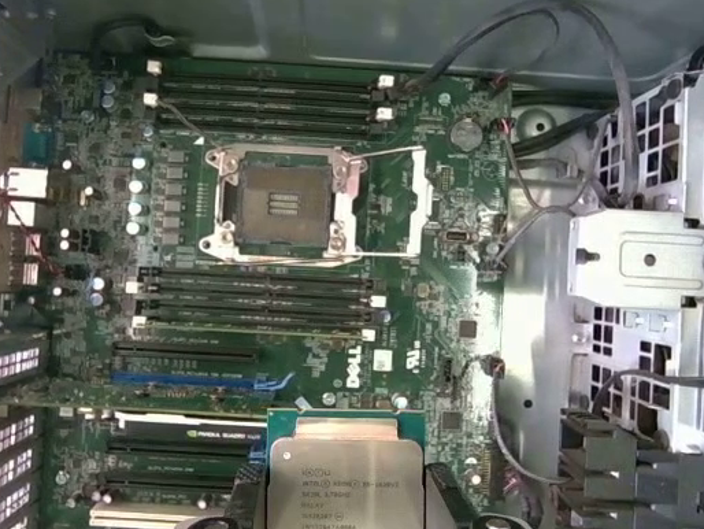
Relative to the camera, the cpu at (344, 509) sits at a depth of 14.6cm.
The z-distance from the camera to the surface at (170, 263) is 33.8cm.
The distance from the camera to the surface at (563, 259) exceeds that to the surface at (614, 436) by 9.4cm.
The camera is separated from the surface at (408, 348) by 34.7cm.
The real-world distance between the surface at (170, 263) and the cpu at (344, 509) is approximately 23.2cm.
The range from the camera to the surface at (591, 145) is 37.5cm.
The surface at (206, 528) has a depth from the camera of 10.3cm.
